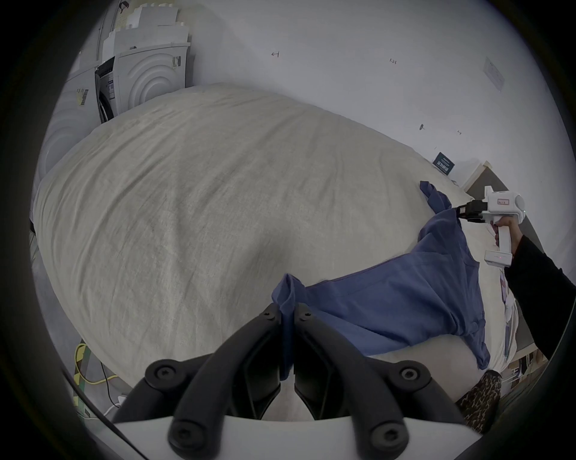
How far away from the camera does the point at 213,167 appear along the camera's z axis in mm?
256

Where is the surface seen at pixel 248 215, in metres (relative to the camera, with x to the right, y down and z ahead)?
(-0.052, -0.020, 0.219)

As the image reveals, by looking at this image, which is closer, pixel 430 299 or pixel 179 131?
pixel 430 299

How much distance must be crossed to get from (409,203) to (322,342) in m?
0.41

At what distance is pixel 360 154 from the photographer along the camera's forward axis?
0.42m

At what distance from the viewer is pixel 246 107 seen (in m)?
0.48

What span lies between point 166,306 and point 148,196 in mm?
167

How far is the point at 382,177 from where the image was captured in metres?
0.38

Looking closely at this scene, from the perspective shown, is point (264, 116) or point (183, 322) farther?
point (264, 116)

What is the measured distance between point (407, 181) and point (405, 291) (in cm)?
38.5

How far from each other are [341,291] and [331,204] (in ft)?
0.47

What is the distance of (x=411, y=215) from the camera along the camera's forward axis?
1.041 ft

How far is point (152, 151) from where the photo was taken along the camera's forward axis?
0.825ft

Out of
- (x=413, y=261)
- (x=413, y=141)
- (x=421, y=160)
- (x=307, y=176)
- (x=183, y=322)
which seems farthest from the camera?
(x=413, y=141)

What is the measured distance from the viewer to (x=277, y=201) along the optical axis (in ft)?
0.80

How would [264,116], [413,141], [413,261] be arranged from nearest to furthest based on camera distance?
[413,261] < [264,116] < [413,141]

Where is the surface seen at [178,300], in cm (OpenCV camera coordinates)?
(-10.9, 7.0, 13.8)

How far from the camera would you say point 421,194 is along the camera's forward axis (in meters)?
0.40

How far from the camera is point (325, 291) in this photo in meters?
0.18

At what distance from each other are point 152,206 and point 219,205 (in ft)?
0.33

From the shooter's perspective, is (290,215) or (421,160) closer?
(290,215)

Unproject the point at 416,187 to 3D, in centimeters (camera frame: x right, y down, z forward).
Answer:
(39.8, -13.3, 42.1)

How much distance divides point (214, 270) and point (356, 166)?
14.52 inches
